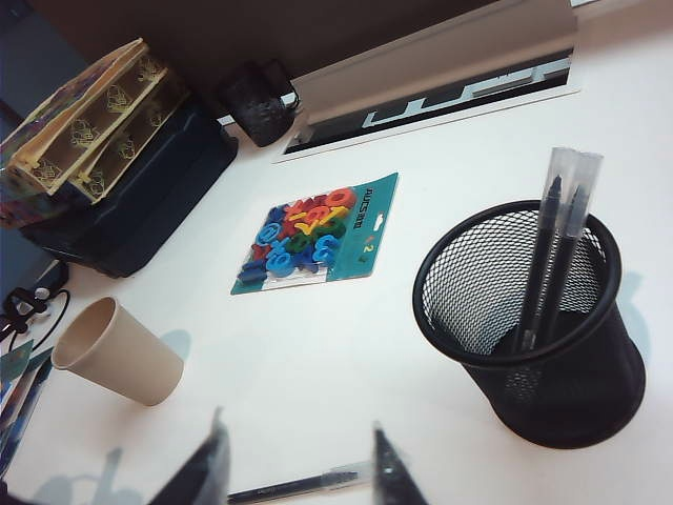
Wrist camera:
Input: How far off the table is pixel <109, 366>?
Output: It's 6.9 centimeters up.
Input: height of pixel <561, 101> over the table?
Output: It's 0.0 centimeters up.
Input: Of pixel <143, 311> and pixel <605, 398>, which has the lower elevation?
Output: Pixel <143, 311> is lower.
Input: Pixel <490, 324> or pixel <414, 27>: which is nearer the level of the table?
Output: Pixel <490, 324> is lower.
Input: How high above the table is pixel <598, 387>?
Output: It's 4.0 centimeters up.
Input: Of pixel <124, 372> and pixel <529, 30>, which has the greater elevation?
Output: It's pixel <124, 372>.
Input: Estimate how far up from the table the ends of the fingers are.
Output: I'd estimate 19.4 centimeters.
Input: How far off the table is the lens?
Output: The camera is at 26.9 centimeters.
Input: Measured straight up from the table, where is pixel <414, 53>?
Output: It's 3.4 centimeters up.
